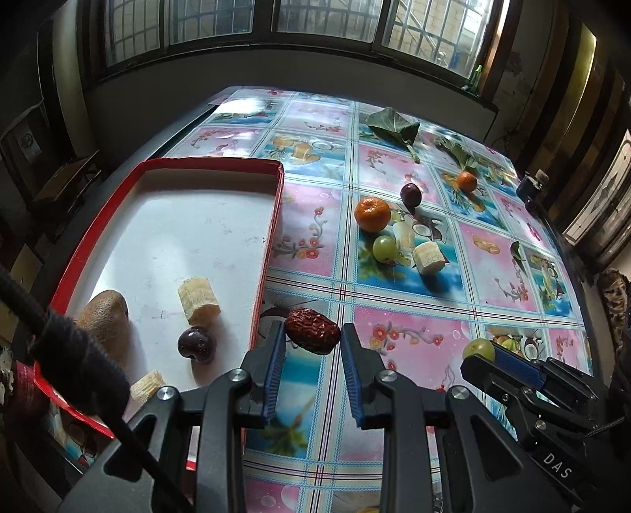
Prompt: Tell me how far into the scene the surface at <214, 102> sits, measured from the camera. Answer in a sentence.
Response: The distance between the lens and the surface at <214, 102> is 17.3 inches.

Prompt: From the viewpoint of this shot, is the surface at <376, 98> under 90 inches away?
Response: yes

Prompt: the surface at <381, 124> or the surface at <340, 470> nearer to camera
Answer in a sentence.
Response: Measured from the camera, the closer of the surface at <381, 124> and the surface at <340, 470> is the surface at <340, 470>.

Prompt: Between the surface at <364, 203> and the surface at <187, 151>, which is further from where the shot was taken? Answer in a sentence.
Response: Comparing the surface at <364, 203> and the surface at <187, 151>, the more distant object is the surface at <187, 151>.

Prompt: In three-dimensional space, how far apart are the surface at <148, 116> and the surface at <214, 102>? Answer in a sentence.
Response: Between the surface at <148, 116> and the surface at <214, 102>, the distance is 46.2 inches.

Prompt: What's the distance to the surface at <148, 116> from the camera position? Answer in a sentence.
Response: The estimated depth of the surface at <148, 116> from the camera is 41.5 inches.

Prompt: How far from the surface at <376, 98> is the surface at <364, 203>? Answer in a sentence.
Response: Between the surface at <364, 203> and the surface at <376, 98>, the distance is 45.8 inches.

